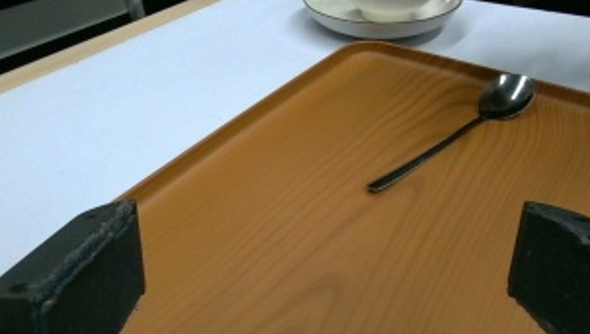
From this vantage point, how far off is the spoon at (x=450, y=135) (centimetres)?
The spoon at (x=450, y=135) sits about 33.2 cm away.
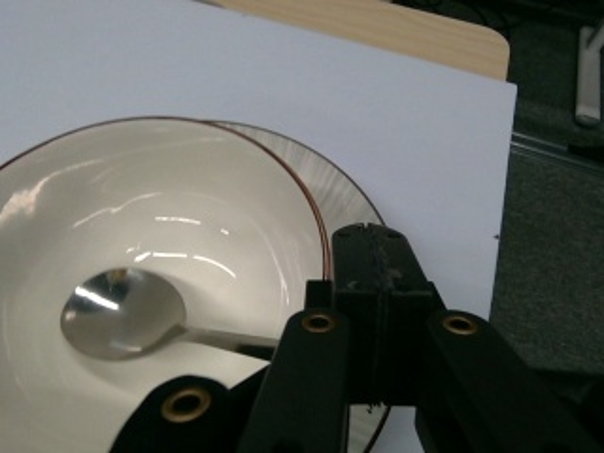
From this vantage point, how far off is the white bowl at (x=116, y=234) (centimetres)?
The white bowl at (x=116, y=234) sits about 17.2 cm away.
